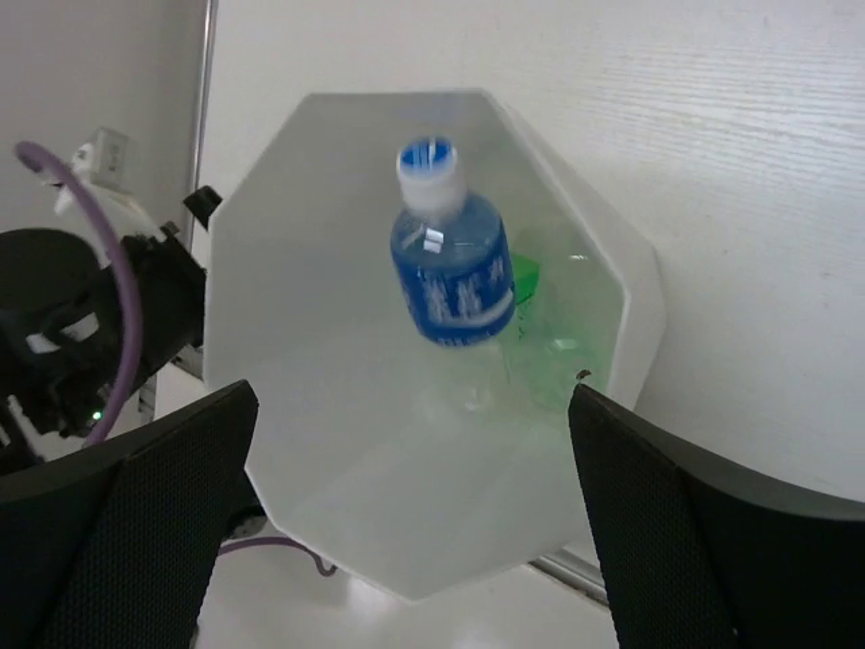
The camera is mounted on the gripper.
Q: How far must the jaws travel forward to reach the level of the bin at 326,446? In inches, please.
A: 2.5 inches
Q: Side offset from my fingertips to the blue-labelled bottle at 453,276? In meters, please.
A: right: 0.016 meters
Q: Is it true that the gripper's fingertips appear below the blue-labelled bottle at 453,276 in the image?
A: yes
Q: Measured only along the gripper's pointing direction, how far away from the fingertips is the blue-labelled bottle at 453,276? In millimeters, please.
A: 106 millimeters
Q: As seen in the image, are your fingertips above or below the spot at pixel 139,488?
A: above
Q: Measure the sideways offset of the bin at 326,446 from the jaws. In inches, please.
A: left: 2.2 inches
